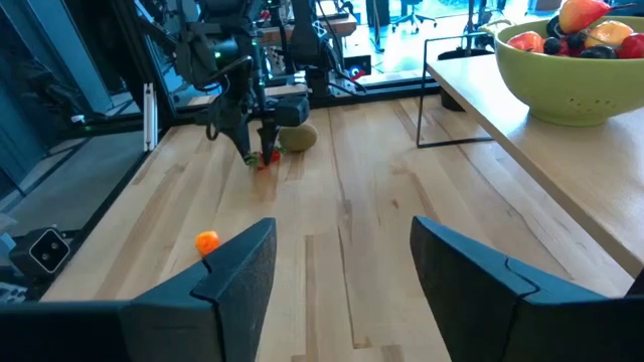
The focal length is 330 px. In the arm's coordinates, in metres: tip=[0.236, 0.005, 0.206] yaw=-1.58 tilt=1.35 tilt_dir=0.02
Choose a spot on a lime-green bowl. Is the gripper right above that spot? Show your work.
Lime-green bowl: at (578, 91)
Where the gripper would land: below the picture
Gap right in the picture ≈ 0.182 m
Gap up in the picture ≈ 0.163 m
Picture right, in the arm's axes = (cos(yaw), sin(yaw)) = (cos(-1.58), sin(-1.58)) = (-0.009, -1.000)
Picture up, in the arm's axes = (-sin(yaw), cos(yaw)) = (1.000, -0.009)
Move = gap right × picture right + gap up × picture up = 0.182 × (-0.009, -1.000) + 0.163 × (1.000, -0.009) = (0.161, -0.183) m
New position = tip + move = (0.236, 0.005) + (0.161, -0.183) = (0.397, -0.178) m
Distance to move = √(0.161² + (-0.183)²) = 0.244 m
Lined up (within 0.02 m)? 0.244 ≥ 0.02, so no
